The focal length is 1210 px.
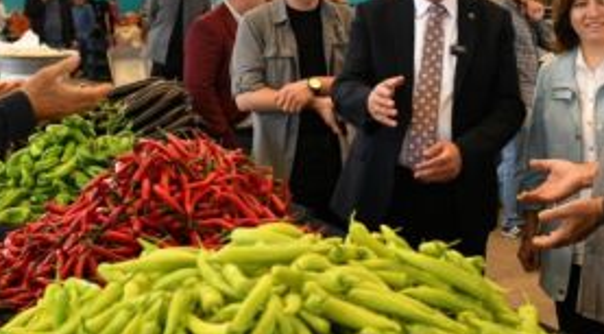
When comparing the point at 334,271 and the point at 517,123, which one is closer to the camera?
the point at 334,271

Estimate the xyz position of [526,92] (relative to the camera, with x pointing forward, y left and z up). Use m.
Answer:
(6.14, -1.15, 0.38)

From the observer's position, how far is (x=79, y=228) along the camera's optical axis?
3343 mm

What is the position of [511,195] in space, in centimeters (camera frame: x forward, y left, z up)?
(885, -154, -21)

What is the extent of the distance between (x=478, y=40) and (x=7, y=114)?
1.50 metres

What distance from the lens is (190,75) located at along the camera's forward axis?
555 centimetres

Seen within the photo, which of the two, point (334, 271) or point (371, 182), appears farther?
point (371, 182)

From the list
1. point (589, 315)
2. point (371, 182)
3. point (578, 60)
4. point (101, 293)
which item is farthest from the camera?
point (578, 60)

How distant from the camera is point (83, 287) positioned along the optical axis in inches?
88.5

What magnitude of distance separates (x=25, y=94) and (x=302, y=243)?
1.23 meters

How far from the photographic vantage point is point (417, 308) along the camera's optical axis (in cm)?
185

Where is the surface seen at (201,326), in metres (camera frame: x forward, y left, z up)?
(1.75, 0.14, -0.23)

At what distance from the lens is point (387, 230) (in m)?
2.27

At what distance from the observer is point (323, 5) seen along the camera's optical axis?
15.9 ft

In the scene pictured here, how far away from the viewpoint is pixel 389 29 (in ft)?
12.5

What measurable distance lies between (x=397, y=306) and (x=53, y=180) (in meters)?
2.83

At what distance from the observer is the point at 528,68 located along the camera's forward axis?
624 cm

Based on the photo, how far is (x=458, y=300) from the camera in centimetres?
202

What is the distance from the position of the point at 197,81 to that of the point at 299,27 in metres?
0.92

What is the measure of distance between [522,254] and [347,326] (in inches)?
75.3

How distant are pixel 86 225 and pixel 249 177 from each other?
0.57m

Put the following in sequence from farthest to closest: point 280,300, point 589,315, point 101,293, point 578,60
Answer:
point 578,60 > point 589,315 > point 101,293 > point 280,300
